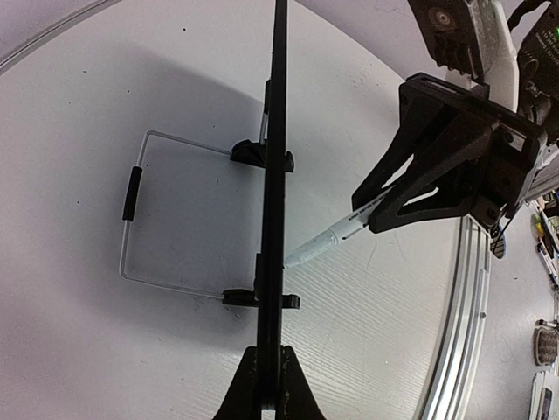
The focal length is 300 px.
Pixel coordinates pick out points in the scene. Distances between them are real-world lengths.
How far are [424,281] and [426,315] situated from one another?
1.93 inches

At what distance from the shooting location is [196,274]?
26.7 cm

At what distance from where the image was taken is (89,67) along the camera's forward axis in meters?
0.304

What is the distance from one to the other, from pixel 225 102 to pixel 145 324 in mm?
273

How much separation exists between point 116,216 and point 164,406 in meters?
0.181

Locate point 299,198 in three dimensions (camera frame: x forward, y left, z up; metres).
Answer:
(0.346, -0.031, 0.008)

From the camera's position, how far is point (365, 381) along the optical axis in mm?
285

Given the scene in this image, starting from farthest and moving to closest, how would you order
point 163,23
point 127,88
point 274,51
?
point 163,23
point 127,88
point 274,51

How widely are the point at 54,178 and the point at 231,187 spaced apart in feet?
0.626

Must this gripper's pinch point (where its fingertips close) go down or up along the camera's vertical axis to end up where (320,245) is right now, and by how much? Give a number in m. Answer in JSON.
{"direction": "up", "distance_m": 0.032}

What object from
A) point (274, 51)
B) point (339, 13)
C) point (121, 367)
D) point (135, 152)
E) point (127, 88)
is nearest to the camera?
point (274, 51)

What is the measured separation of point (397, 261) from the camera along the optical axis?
1.208ft

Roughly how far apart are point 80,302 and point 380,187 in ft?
0.831

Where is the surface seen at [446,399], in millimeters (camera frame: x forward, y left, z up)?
(301, -241, -268)

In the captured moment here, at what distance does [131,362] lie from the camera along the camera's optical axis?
0.699ft

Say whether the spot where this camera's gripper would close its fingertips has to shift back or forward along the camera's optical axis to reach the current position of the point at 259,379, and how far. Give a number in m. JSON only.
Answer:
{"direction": "back", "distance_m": 0.026}

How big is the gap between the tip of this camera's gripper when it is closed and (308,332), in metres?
0.211

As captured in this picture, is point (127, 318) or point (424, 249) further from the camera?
point (424, 249)

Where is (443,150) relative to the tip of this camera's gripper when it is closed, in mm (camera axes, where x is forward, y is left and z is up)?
(39, -87, 80)

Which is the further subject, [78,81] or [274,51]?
[78,81]

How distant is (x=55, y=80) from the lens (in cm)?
28.0

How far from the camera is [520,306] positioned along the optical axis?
1.461ft

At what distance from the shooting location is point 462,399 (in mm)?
308

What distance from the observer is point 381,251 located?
0.363 metres

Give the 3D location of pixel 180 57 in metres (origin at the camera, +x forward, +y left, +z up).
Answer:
(0.364, 0.127, 0.204)

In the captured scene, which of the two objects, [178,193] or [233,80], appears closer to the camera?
[178,193]

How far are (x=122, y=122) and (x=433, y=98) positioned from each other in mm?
301
